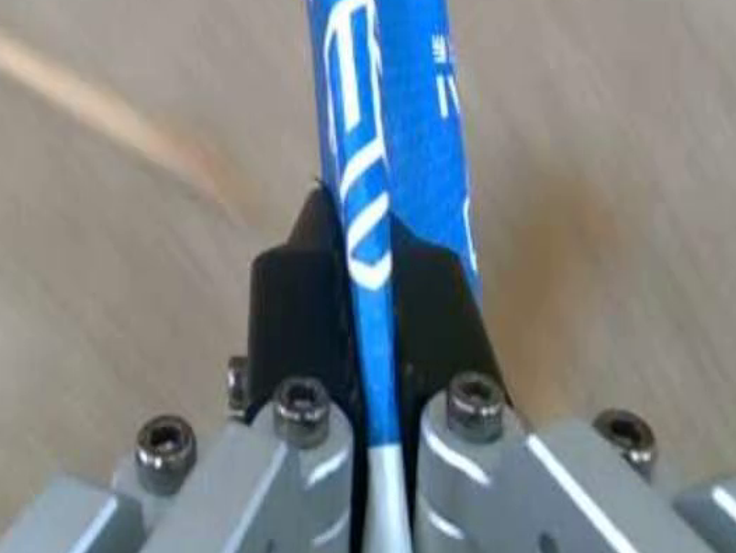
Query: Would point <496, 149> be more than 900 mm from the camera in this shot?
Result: nope
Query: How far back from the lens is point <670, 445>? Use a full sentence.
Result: Point <670, 445> sits 404 mm from the camera.
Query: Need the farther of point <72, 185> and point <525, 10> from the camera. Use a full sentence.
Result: Out of point <72, 185> and point <525, 10>, the one further from the camera is point <525, 10>.
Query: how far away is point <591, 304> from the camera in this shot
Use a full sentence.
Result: Relative to the camera, point <591, 304> sits at a depth of 431 mm.
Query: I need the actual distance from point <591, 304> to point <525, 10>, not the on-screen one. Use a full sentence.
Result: Point <591, 304> and point <525, 10> are 186 mm apart.
